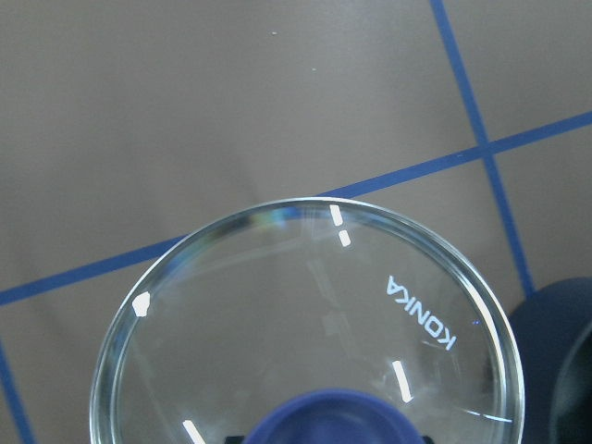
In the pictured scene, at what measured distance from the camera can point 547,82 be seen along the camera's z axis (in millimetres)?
369

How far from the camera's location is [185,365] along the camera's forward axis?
0.238 metres

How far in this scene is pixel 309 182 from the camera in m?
0.352

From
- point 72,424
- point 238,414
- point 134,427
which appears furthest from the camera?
point 72,424

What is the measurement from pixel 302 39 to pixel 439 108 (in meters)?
0.121

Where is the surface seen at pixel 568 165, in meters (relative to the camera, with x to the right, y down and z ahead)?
(0.191, -0.047, 0.370)

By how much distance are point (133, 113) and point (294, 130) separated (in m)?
0.122

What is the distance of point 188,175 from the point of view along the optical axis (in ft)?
1.128

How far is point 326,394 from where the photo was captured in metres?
0.154

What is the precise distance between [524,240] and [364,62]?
0.192 meters

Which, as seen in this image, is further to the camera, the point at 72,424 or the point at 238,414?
the point at 72,424

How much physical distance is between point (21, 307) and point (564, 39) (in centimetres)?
47.4

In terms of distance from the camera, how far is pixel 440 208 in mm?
360

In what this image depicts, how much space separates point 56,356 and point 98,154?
0.505 ft

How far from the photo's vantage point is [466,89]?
0.363 metres

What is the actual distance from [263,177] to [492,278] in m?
0.199

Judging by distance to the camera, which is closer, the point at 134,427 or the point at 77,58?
the point at 134,427

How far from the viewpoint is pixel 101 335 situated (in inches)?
13.27

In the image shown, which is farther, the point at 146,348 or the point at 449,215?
the point at 449,215

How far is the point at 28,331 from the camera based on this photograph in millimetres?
332

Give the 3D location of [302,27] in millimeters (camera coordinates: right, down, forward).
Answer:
(-26, -152, 352)

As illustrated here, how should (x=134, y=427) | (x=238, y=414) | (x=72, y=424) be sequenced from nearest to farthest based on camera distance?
1. (x=134, y=427)
2. (x=238, y=414)
3. (x=72, y=424)

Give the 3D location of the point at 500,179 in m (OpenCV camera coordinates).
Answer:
(0.134, -0.034, 0.365)
